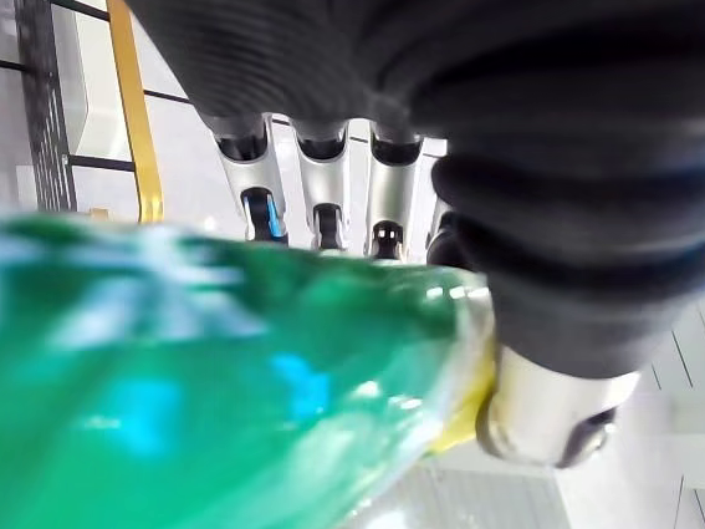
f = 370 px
Find the depth of the surface at (372, 103). Give it in millimeters. Answer in a sentence.
The camera sees the surface at (372, 103) at a depth of 85 mm.
Is the surface at (633, 32) further away from the camera than the surface at (336, 159)? (yes/no)
No.
Would you say the surface at (260, 344) sits under 40 mm away from the camera? (yes/no)
No.
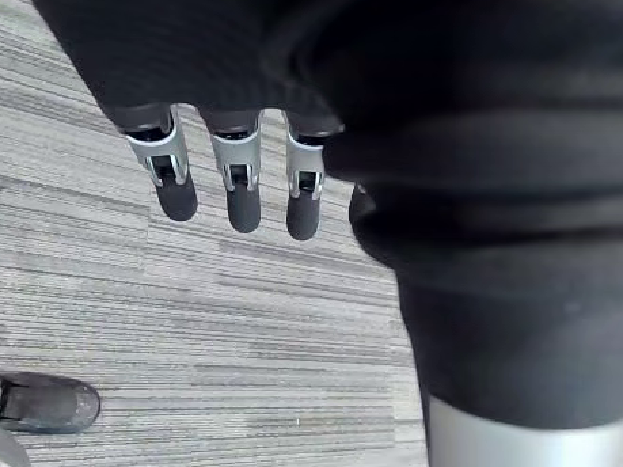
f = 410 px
Find the depth of the surface at (60, 26). Give it in millimeters. Answer in a sentence.
The camera sees the surface at (60, 26) at a depth of 73 mm.
Is the surface at (204, 440) further away from the camera than the surface at (455, 441)? (yes/no)
Yes.
Would you say the surface at (333, 160) sits under 30 mm away from the camera? (yes/no)
No.
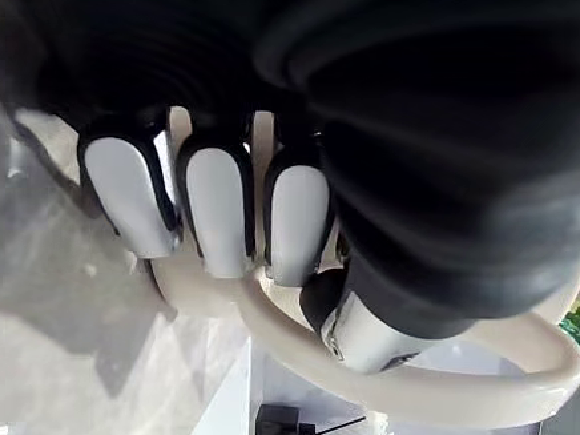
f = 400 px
Find the depth of the surface at (53, 409). Give it in millimeters. Answer in a sentence.
The camera sees the surface at (53, 409) at a depth of 98 mm.
Is the surface at (125, 313) further away from the camera than the surface at (272, 23)? (yes/no)
Yes.
Would you say the surface at (123, 173) sits under 200 mm away from the camera? (yes/no)
Yes.
